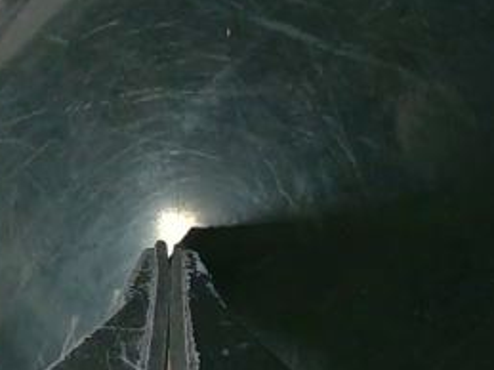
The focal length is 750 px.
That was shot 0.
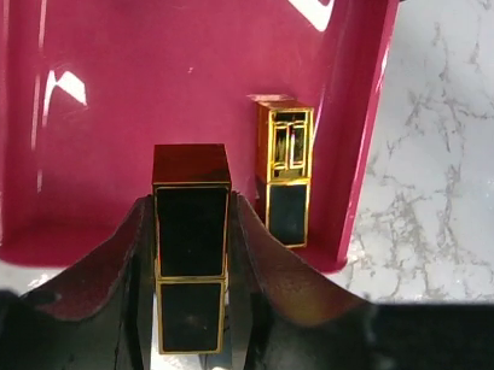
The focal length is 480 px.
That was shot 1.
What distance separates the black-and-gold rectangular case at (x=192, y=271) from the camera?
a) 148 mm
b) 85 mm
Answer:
a
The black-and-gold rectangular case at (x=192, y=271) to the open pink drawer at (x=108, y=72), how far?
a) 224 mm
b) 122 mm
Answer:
b
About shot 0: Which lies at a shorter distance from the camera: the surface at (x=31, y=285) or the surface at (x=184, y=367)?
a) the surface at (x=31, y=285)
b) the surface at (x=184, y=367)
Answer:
b
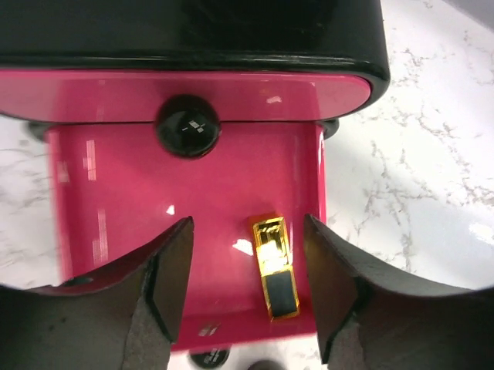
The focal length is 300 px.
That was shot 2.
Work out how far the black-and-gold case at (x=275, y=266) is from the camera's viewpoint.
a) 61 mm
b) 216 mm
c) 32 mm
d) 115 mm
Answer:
b
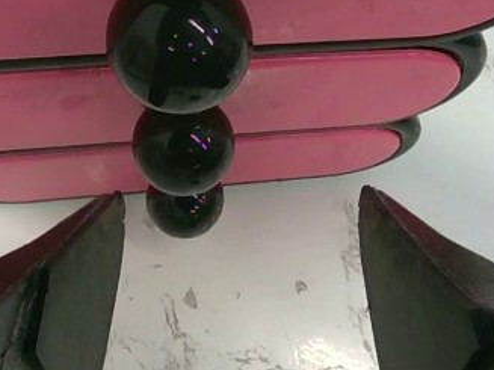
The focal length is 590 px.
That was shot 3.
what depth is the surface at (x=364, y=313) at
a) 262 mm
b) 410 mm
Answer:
a
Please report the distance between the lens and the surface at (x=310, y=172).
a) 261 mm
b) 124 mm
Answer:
a
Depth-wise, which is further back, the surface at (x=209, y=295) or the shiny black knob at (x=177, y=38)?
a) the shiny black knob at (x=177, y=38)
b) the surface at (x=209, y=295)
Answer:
b
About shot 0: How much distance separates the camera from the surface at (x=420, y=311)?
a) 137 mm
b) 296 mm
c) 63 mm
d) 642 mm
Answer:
a
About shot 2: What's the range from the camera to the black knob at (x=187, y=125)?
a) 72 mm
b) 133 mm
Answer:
b
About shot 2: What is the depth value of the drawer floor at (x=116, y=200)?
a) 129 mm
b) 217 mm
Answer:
b
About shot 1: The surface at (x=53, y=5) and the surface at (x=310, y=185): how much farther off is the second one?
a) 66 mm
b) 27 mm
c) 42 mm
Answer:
c
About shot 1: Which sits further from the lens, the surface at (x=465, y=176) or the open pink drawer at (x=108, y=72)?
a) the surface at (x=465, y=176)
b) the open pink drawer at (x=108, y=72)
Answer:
a
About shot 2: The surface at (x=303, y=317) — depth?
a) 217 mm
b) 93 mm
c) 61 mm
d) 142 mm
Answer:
a
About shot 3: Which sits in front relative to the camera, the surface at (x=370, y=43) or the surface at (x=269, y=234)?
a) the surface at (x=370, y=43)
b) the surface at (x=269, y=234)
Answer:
a
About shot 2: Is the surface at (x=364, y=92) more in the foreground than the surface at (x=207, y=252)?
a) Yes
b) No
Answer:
a
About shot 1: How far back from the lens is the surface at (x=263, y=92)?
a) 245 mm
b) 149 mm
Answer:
a
